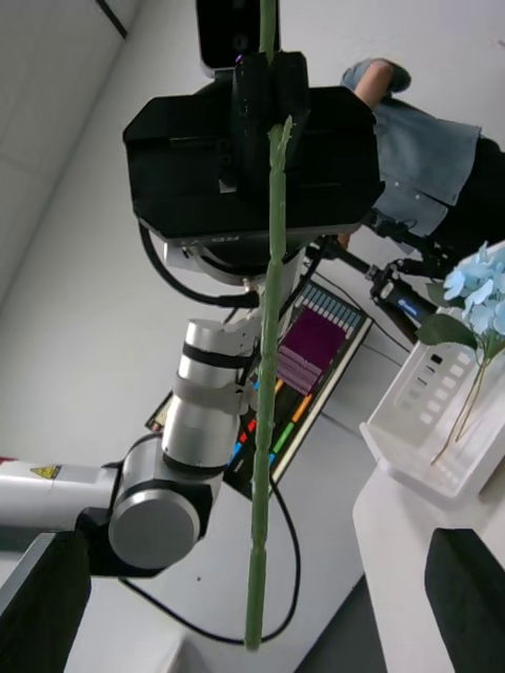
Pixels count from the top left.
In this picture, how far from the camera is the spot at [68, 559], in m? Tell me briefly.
About 0.09 m from the camera.
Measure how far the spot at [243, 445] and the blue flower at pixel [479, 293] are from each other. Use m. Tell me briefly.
approx 1.54 m
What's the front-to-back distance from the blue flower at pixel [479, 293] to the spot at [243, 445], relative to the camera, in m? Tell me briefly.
1.39 m more distance.
